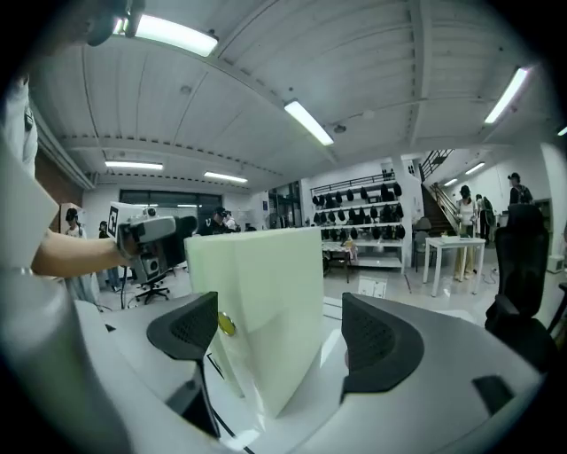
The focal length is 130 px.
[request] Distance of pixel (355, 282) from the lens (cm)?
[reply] around 215.4cm
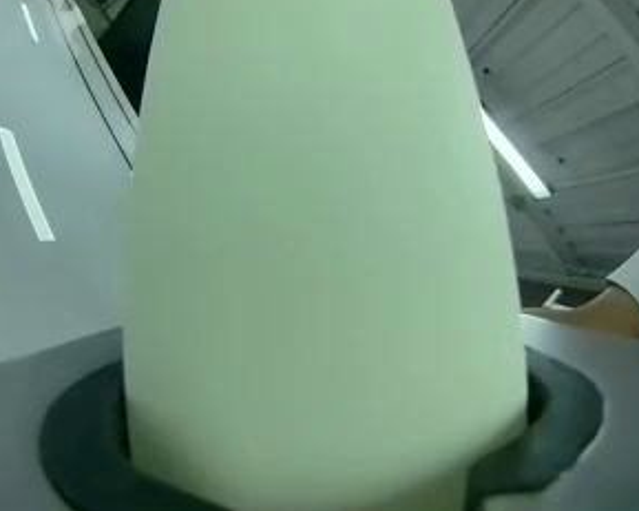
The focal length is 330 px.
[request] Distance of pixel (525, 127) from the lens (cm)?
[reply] around 254.5cm
